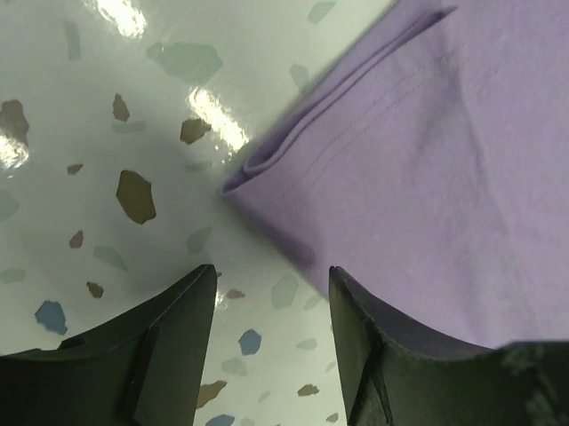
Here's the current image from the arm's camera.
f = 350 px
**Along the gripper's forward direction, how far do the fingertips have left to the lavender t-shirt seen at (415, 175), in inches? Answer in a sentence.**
Along the tool axis, the lavender t-shirt seen at (415, 175) sits beyond the tool tip by 2.3 inches.

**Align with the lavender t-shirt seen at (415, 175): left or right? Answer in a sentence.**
The lateral correction needed for the lavender t-shirt seen at (415, 175) is to the right.

